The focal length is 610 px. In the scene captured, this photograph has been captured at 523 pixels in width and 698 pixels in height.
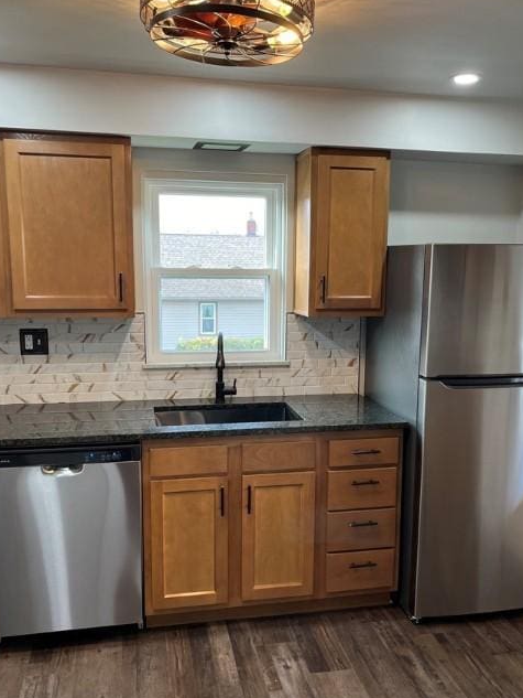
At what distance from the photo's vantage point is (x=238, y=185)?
315cm

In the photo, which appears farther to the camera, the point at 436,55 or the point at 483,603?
the point at 483,603

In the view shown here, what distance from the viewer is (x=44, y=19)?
80.2 inches

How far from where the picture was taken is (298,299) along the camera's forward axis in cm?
315

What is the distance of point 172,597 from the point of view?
2653mm

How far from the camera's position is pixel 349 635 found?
8.75 ft

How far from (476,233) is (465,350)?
110 centimetres

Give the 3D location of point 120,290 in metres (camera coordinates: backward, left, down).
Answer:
(-2.75, 0.64, -0.26)

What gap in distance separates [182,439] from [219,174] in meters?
1.38

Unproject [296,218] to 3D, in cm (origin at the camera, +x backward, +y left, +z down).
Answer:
(-316, -18, -67)

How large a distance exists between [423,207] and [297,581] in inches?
80.1

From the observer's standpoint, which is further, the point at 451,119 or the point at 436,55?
the point at 451,119

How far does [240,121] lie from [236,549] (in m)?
1.90

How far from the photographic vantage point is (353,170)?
9.48 ft

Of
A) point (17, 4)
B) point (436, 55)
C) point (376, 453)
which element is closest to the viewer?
point (17, 4)

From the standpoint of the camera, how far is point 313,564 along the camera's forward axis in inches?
109

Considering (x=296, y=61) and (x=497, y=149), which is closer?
(x=296, y=61)

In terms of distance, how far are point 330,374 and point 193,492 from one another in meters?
1.09

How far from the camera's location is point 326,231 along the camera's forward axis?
2896 mm

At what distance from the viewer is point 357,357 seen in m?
3.33

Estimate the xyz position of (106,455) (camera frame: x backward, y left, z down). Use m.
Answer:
(-2.50, 0.64, 0.44)

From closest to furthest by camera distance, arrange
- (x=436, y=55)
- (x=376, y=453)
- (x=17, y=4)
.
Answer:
(x=17, y=4), (x=436, y=55), (x=376, y=453)

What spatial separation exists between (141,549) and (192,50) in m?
1.94
